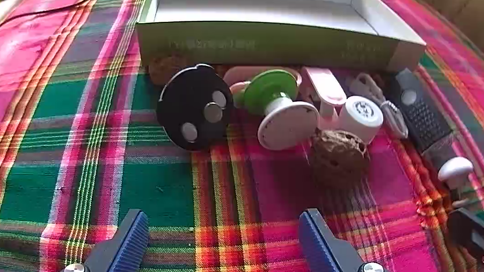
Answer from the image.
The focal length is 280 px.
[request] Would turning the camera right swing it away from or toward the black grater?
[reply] Toward.
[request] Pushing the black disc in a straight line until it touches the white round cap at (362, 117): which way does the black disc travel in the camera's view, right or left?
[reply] Right.
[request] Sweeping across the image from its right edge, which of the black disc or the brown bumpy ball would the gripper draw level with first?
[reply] The brown bumpy ball.
